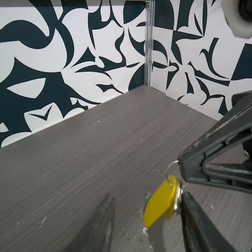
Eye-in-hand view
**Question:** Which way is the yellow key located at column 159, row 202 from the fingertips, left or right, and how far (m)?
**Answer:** Right 0.009 m.

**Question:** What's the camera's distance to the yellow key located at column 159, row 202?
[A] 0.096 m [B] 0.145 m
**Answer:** A

